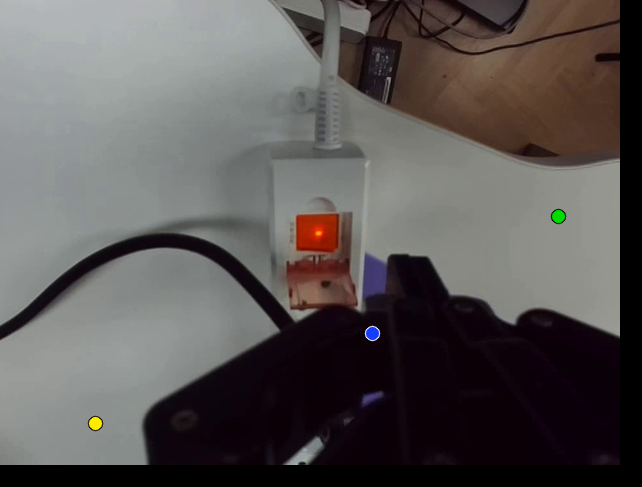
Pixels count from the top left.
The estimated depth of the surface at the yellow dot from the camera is 0.321 m.
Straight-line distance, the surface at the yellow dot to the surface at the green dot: 0.334 m.
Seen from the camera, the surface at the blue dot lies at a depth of 0.123 m.
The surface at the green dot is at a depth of 0.302 m.
